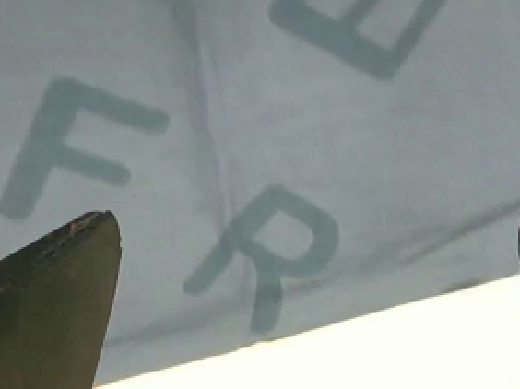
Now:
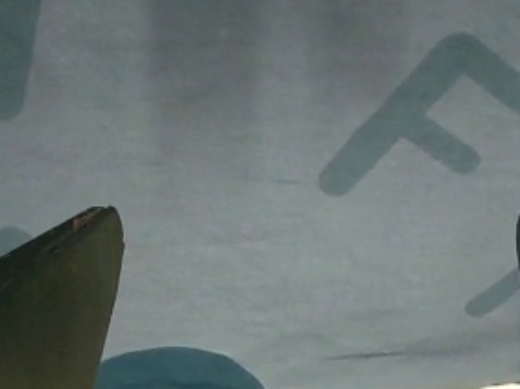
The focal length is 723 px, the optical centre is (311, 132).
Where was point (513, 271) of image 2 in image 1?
[211, 254]
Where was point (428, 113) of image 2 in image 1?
[66, 144]
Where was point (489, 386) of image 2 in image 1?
[241, 347]
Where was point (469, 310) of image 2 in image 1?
[187, 291]
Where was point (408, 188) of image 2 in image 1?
[80, 204]
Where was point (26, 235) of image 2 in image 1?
out of view
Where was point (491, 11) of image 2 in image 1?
[78, 58]
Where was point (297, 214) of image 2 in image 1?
out of view
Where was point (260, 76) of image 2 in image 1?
out of view
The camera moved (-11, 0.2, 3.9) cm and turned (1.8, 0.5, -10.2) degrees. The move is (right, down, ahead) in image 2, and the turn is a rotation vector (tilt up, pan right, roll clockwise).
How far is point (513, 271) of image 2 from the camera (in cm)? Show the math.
Match in image 1: (211, 254)
Lens distortion: small
Without the rotation = (211, 254) rotated by (-1.8, -0.5, 10.2) degrees = (182, 257)
Shift in x = 182 − 513 = -331 px
Pixels from centre = 182 − 311 = -129 px
Depth = (focal length × move right − pixels from centre × move ahead) / shift = (723 × (-11) − (-129) × 3.9) / (-331) = (-7953 − (-503.1)) / (-331) = -7449.9 / (-331) = 22.5 cm
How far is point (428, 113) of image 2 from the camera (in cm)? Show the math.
Match in image 1: (66, 144)
Lens distortion: small
Without the rotation = (66, 144) rotated by (-1.8, -0.5, 10.2) degrees = (59, 122)
Shift in x = 59 − 428 = -369 px
Pixels from centre = 59 − 311 = -252 px
Depth = (focal length × move right − pixels from centre × move ahead) / shift = (723 × (-11) − (-252) × 3.9) / (-369) = (-7953 − (-982.8)) / (-369) = -6970.2 / (-369) = 18.9 cm
